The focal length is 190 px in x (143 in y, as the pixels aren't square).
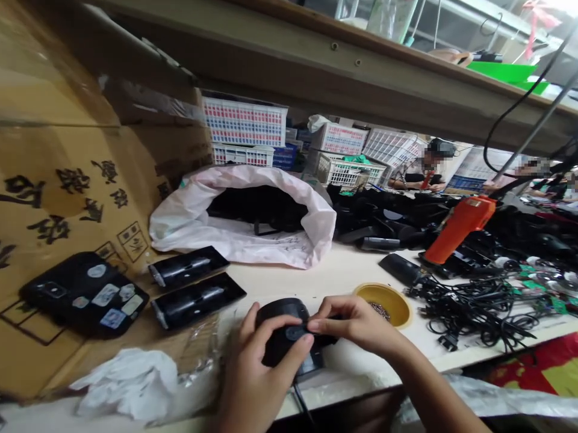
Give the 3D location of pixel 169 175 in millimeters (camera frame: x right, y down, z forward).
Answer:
(-279, -131, 513)

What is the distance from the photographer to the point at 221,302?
36.6 cm

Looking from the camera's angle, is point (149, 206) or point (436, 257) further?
point (149, 206)

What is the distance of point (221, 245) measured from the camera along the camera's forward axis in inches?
19.01

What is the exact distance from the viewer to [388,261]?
0.480 meters

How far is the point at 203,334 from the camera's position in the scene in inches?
12.44

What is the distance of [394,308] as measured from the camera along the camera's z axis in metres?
0.337

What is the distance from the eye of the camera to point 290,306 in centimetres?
28.0

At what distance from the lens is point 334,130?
7.474 ft

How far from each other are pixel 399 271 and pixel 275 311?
33.9 centimetres

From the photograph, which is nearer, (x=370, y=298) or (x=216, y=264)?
(x=370, y=298)

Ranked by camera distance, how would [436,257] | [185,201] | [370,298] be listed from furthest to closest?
[185,201] → [370,298] → [436,257]

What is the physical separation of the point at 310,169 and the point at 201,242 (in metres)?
2.623

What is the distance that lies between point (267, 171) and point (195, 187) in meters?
0.145

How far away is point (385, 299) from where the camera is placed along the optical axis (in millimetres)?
348

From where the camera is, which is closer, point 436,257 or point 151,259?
point 436,257

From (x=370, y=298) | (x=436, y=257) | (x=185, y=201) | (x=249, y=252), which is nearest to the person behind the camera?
(x=436, y=257)

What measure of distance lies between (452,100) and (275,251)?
1.809ft

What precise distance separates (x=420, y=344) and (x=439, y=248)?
224 millimetres

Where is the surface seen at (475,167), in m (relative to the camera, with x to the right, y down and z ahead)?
(2.369, -0.839, 2.029)

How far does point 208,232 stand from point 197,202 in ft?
0.338

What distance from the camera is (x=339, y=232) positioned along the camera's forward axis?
0.603 m

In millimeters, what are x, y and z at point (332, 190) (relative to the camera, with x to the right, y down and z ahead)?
(231, -184, 969)
